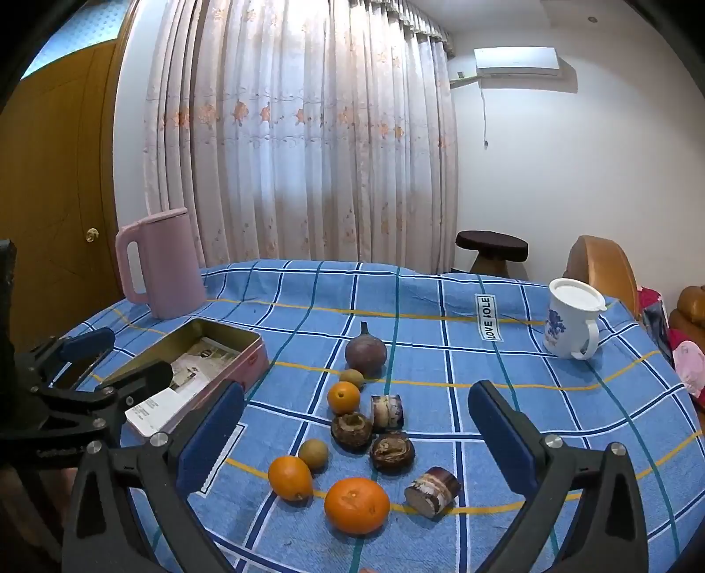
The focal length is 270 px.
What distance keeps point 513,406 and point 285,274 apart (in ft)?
1.492

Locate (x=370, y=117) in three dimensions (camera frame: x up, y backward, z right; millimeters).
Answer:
(1152, -1388, 96)

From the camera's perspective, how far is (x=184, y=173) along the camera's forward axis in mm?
840

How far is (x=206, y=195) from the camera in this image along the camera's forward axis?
37.61 inches

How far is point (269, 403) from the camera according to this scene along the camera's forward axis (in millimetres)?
277

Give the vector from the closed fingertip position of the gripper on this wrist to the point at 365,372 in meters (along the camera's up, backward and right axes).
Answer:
(-0.045, -0.184, 0.010)

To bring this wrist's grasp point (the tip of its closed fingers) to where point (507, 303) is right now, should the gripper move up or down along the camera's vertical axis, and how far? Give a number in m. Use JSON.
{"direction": "up", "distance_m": 0.037}

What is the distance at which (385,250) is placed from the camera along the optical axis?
184.1 cm

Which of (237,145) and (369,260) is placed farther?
(369,260)

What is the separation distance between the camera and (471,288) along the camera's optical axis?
1.424 feet

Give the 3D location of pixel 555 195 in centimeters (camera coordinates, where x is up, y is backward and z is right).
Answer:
(93.3, -172.1, 173.1)

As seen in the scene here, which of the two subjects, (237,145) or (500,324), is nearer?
(500,324)

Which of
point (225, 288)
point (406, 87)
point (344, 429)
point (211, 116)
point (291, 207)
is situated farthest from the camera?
point (406, 87)

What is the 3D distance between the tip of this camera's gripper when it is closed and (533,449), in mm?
88

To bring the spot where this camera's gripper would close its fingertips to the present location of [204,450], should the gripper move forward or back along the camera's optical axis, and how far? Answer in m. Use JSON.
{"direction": "back", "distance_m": 0.060}

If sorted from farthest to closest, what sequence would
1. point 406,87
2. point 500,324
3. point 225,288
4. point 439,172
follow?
point 439,172 → point 406,87 → point 225,288 → point 500,324

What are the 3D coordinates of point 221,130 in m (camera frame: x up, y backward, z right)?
(0.767, -0.909, -0.593)

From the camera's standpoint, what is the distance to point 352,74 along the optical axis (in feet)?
3.872

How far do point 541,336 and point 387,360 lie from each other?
0.876 feet

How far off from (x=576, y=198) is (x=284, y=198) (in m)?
2.296

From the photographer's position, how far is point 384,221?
176.3 centimetres

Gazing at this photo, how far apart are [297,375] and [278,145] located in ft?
4.041

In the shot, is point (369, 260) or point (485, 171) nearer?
point (369, 260)

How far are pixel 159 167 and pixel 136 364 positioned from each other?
2.949 feet

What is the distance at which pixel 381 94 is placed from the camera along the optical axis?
4.533 feet

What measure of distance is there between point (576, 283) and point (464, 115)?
247.1 centimetres

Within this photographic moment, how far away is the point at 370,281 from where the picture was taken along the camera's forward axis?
18.87 inches
